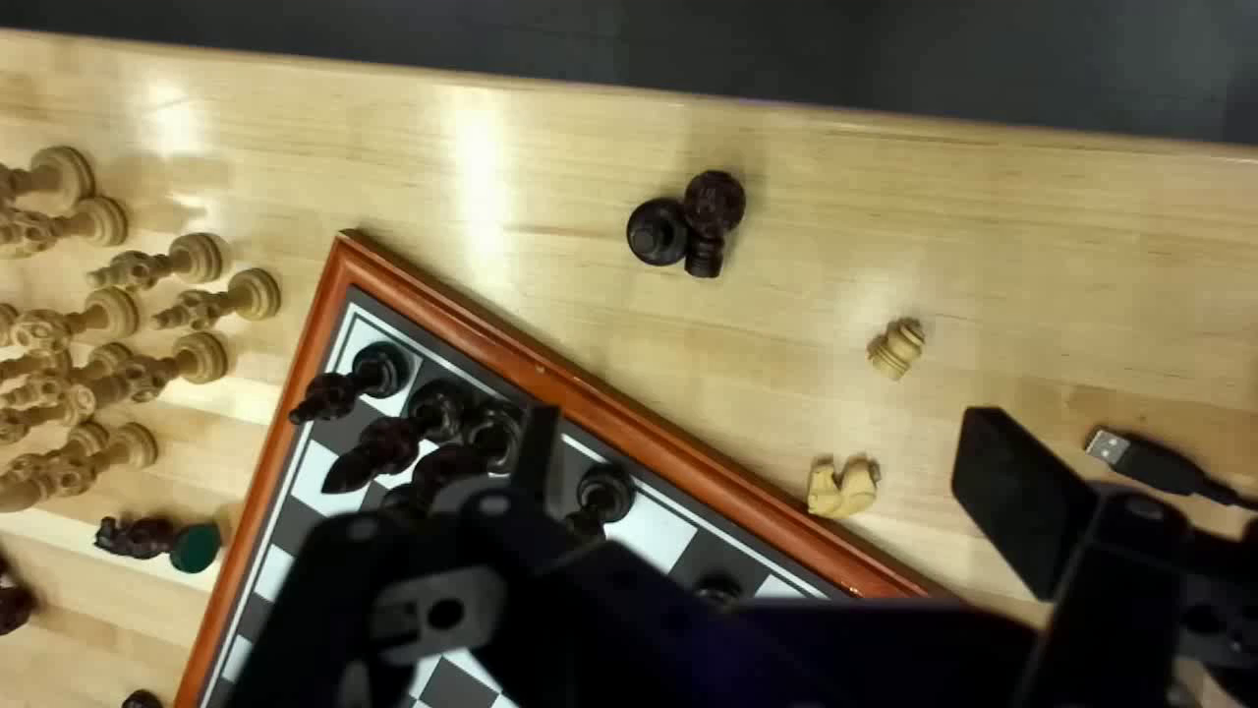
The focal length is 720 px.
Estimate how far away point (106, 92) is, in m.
0.384
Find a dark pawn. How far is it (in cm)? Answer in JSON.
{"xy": [377, 377], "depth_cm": 34.8}
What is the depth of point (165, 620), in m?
0.490
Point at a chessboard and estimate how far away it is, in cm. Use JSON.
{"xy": [710, 524], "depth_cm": 33.6}
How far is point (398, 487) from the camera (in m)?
0.339
